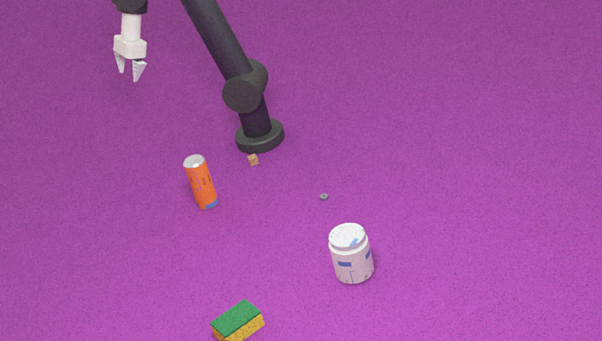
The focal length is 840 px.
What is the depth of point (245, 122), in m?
2.193
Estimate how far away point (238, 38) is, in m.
2.826
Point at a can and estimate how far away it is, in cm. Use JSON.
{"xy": [201, 182], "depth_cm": 200.6}
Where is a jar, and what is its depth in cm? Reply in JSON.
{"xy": [351, 253], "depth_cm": 168.0}
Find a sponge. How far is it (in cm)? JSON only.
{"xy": [238, 322], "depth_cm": 165.3}
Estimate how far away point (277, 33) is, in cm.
279.8
